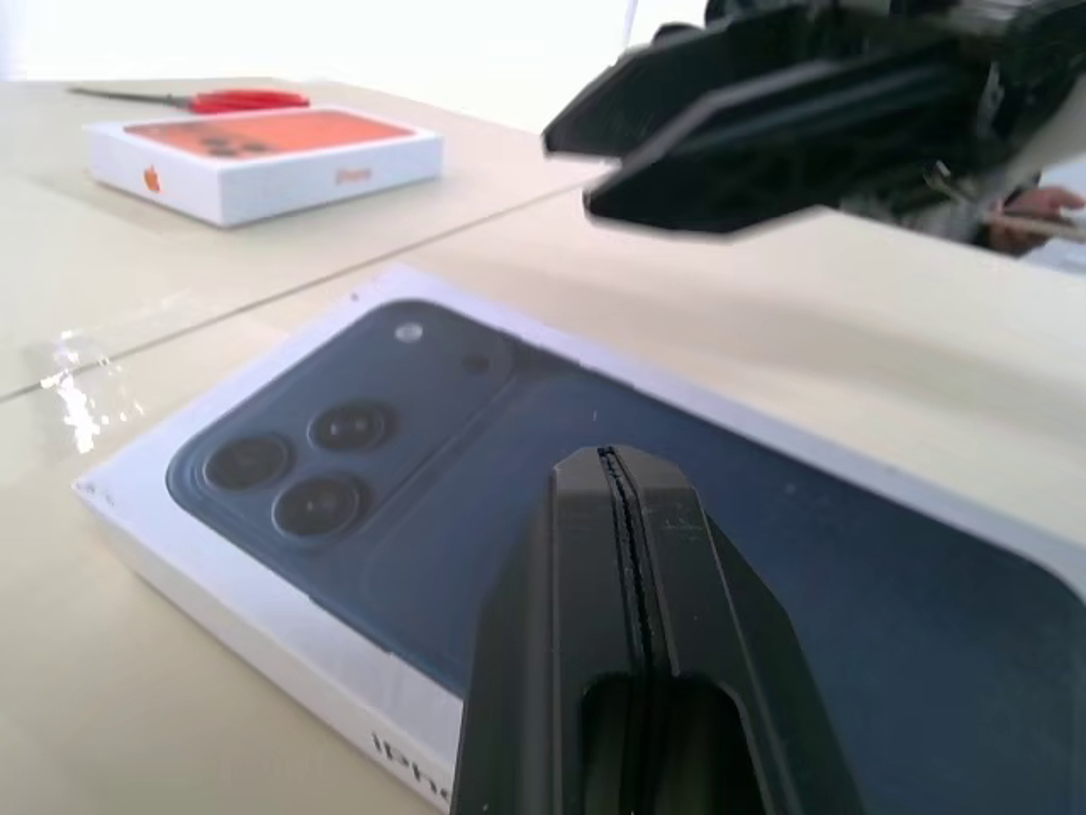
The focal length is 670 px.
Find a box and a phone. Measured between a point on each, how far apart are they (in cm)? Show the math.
Box: pixel (231, 168), depth ≈ 31.0 cm
Phone: pixel (379, 476), depth ≈ 13.6 cm
Gap across the image ≈ 16.9 cm
Depth gap = 31.0 - 13.6 = 17.4 cm
Distance = sqrt(gap across the image^2 + depth gap^2) = sqrt(16.9^2 + 17.4^2) = 24.3 cm
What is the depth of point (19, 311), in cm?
22.6
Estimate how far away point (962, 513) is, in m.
0.135
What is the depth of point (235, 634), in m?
0.120
